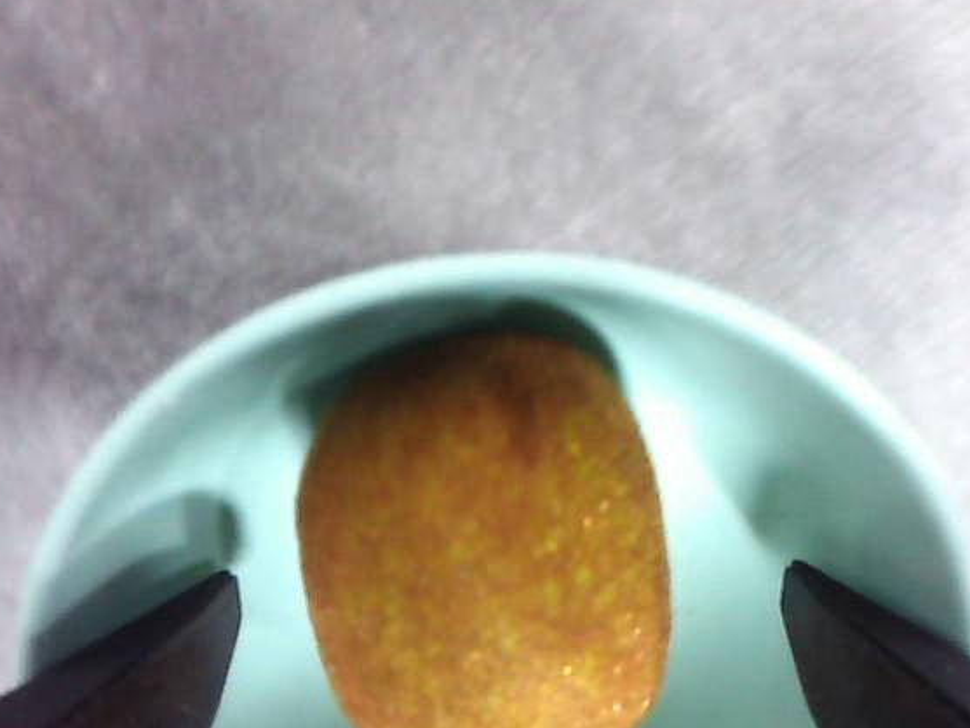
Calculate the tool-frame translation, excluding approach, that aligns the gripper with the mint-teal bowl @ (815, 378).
Move 4.5 centimeters to the right and 3.1 centimeters up.
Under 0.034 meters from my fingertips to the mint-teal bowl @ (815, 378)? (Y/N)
N
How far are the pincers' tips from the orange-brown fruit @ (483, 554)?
About 2.3 centimeters straight-line.
